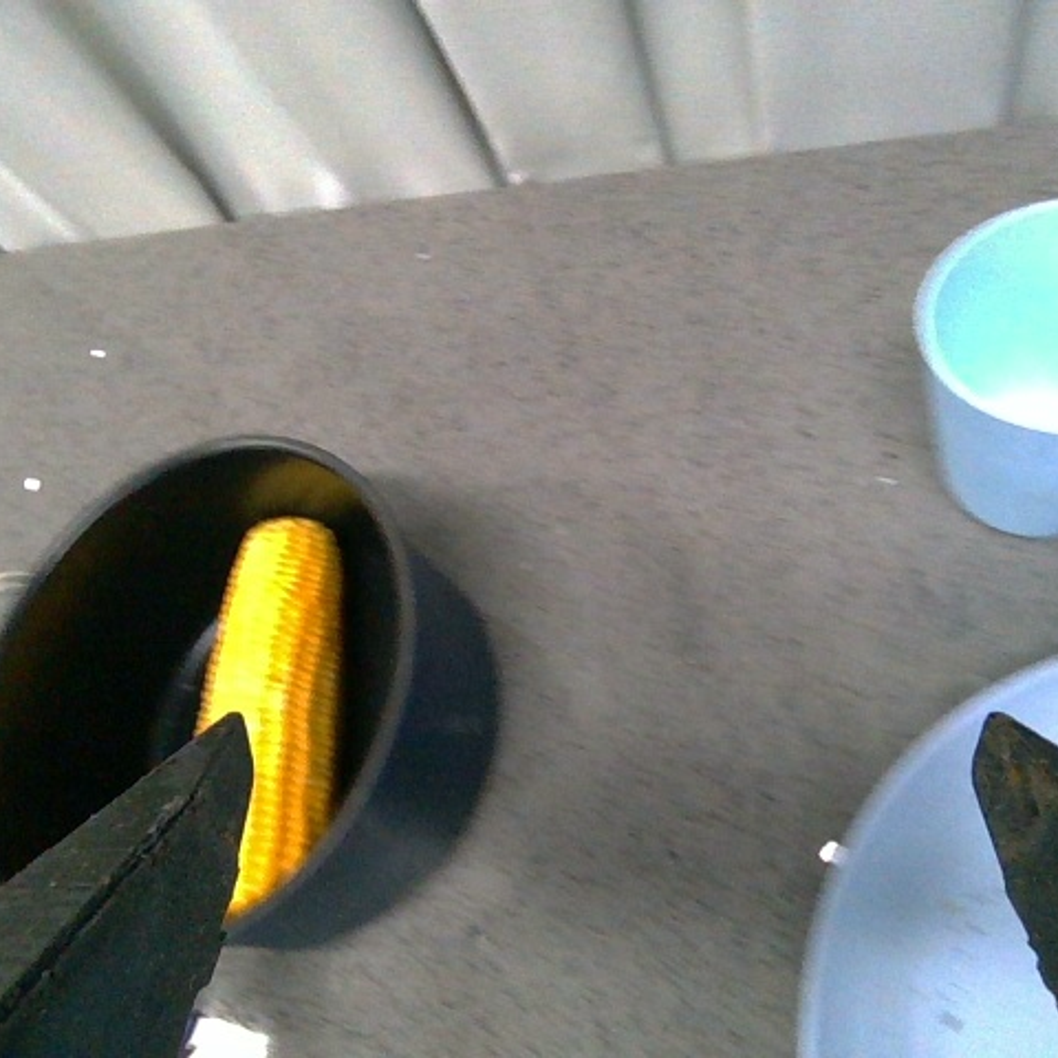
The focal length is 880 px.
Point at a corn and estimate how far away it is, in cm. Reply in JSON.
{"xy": [272, 673], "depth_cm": 31.5}
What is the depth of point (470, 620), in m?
0.326
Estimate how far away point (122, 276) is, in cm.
54.9
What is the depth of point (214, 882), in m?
0.091
